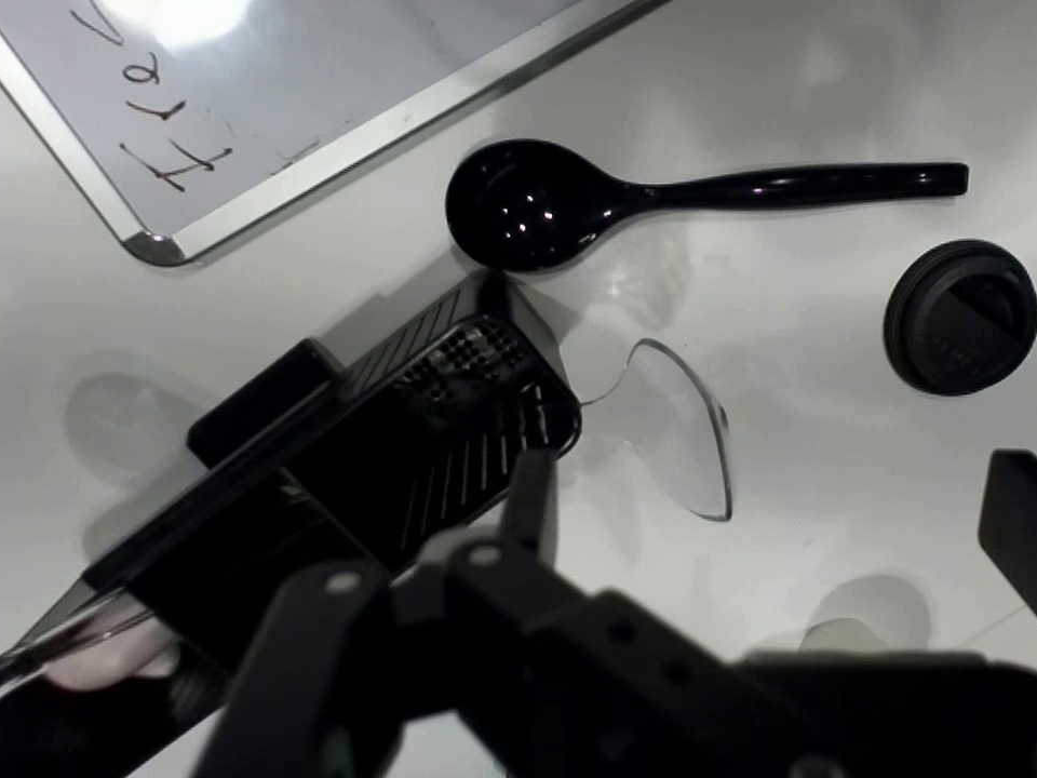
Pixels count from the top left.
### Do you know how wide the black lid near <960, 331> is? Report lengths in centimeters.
7.8

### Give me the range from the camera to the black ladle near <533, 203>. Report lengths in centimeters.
34.9

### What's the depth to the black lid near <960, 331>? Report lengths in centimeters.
39.5

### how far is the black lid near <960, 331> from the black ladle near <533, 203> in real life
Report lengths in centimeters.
21.9

